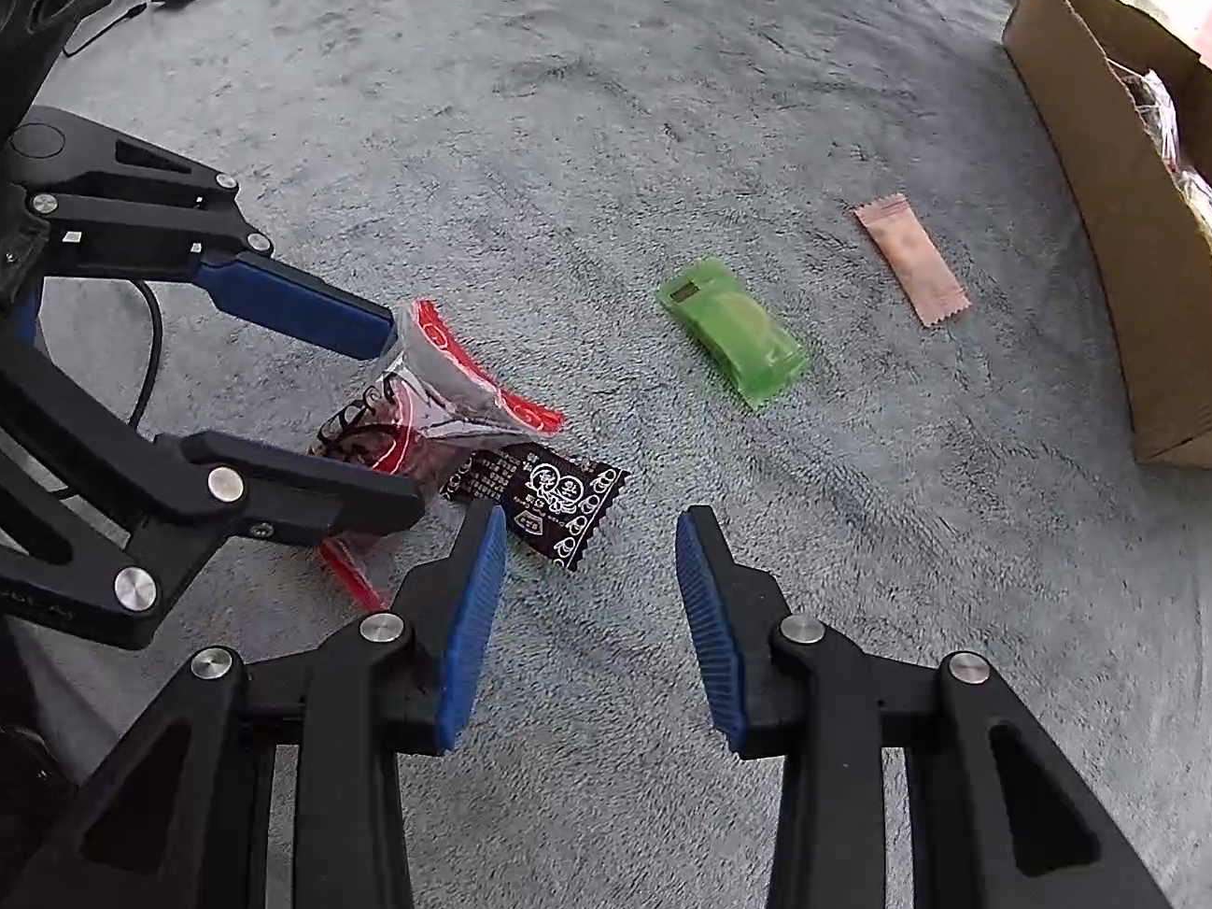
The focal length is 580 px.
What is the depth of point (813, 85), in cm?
20.8
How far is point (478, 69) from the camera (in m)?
0.224
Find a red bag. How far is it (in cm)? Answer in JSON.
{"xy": [432, 399], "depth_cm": 14.2}
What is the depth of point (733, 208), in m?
0.184
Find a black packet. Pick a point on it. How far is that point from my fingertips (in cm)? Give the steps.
Where the fingertips would meet: pixel (590, 533), depth ≈ 12.9 cm
Black packet: pixel (543, 498), depth ≈ 14.1 cm
Forward = object depth - fingertip depth = 14.1 - 12.9 = 1.2 cm
Right of the fingertips ≈ -1.1 cm
Down from the fingertips ≈ -0.6 cm
Straight-line distance = sqrt(forward^2 + right^2 + down^2) = sqrt(1.2^2 + (-1.1)^2 + (-0.6)^2) = 1.7 cm
